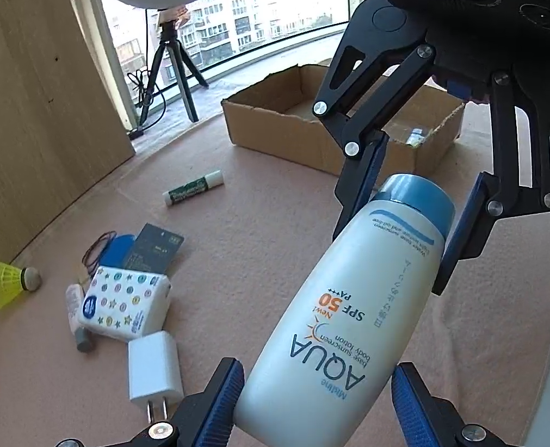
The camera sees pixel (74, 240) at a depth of 36.7 cm.
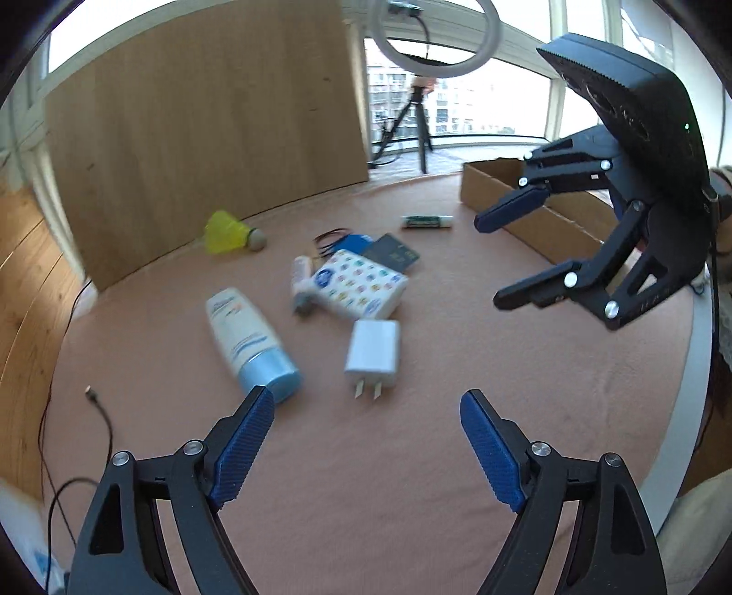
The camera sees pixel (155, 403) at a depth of 19.4 cm.
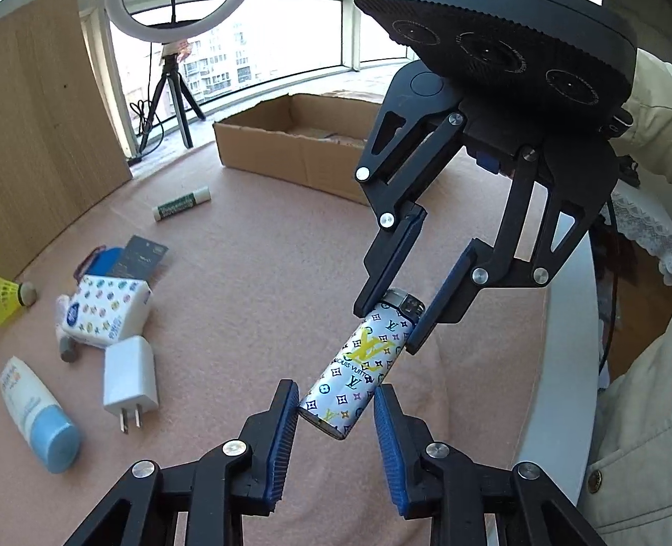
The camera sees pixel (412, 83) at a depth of 13.2 cm.
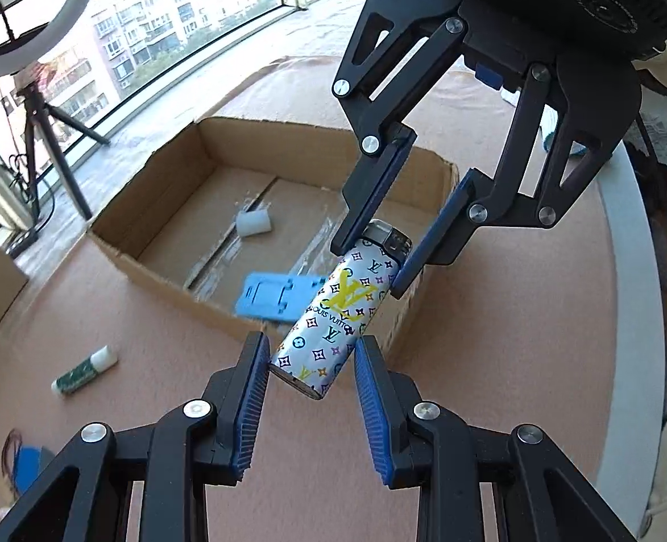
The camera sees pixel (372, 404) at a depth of 9.2 cm.
